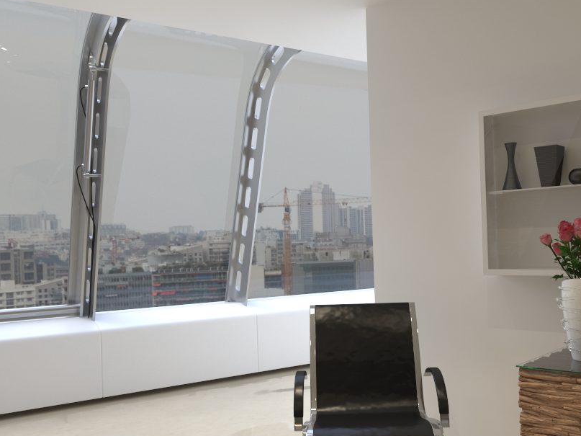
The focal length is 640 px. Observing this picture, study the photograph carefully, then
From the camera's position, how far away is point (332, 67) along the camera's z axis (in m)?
6.56

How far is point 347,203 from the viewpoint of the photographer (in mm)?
7356

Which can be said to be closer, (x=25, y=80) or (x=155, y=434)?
(x=155, y=434)

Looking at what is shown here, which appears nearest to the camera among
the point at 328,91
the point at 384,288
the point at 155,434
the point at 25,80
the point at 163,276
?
the point at 384,288

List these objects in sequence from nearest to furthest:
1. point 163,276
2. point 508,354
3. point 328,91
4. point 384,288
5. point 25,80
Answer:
point 508,354
point 384,288
point 25,80
point 163,276
point 328,91

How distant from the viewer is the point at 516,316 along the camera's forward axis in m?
3.57

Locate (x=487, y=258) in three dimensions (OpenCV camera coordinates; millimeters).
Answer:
(1105, 225, 3523)

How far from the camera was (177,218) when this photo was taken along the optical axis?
6268 millimetres

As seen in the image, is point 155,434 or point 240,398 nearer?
point 155,434

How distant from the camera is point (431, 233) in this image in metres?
3.97

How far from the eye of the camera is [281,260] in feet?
23.1

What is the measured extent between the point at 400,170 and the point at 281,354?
304cm

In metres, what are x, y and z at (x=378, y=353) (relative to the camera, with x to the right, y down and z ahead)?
(0.50, 0.77, 3.59)

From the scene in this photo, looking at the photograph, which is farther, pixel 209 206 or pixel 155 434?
pixel 209 206

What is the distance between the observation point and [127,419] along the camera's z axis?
497 centimetres

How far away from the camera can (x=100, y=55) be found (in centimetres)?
543

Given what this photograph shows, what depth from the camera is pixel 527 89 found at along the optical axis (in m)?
3.55

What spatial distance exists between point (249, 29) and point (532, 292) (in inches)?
107

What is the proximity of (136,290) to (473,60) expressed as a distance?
390 centimetres

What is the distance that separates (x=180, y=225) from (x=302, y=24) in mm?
2497

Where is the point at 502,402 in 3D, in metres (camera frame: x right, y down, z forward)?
(1.23, 1.07, 3.62)

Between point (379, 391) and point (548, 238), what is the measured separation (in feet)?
4.15

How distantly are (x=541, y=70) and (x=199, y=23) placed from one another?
2380 mm
